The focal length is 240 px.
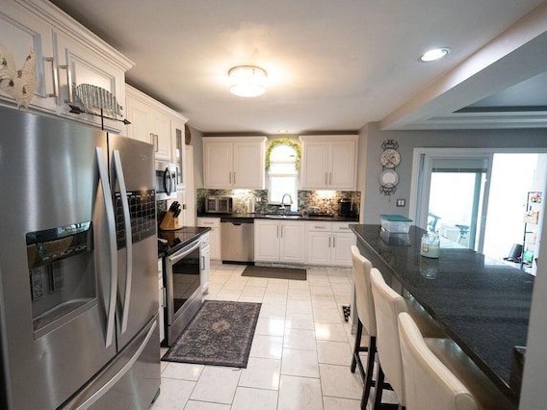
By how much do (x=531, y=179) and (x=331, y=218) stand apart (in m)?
3.48

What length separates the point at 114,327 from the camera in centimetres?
122

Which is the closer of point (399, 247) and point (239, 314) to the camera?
point (399, 247)

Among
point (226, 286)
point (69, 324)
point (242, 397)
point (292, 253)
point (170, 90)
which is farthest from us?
point (292, 253)

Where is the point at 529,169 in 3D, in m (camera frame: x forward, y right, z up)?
(4.31, 4.38, 0.60)

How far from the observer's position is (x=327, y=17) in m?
1.39

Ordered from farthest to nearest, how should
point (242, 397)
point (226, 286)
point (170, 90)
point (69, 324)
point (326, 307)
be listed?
point (226, 286) → point (326, 307) → point (170, 90) → point (242, 397) → point (69, 324)

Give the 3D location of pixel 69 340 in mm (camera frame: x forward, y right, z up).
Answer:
(996, -849, -563)

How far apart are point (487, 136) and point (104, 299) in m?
5.00

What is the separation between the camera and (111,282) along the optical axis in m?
1.14

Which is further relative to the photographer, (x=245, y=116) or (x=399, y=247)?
(x=245, y=116)

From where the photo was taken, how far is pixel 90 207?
1.04 meters

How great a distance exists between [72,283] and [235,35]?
163 centimetres

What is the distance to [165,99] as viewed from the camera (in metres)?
2.77

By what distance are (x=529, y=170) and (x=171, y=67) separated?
18.8ft

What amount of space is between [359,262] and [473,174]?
3398 mm

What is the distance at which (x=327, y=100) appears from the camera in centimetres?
281

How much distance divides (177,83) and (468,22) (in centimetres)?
221

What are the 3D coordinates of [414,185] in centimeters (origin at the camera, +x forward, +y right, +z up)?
(386, 219, 31)

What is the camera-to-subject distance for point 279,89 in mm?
2458

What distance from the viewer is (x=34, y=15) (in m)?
1.11

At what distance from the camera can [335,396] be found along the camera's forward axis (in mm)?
1833

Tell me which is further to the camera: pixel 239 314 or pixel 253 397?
pixel 239 314
